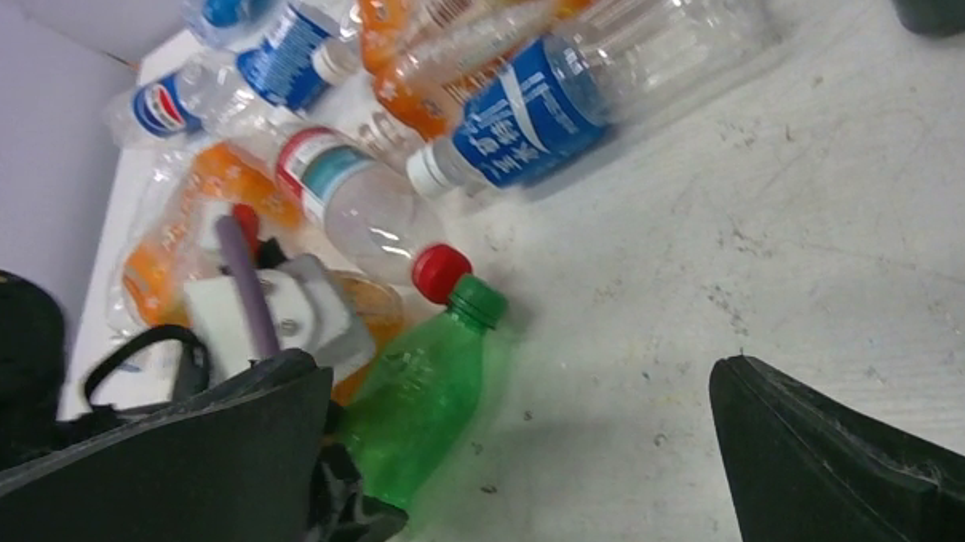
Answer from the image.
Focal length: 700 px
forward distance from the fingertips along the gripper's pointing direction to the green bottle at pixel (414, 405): 100 millimetres.
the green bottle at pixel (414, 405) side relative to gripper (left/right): Left.
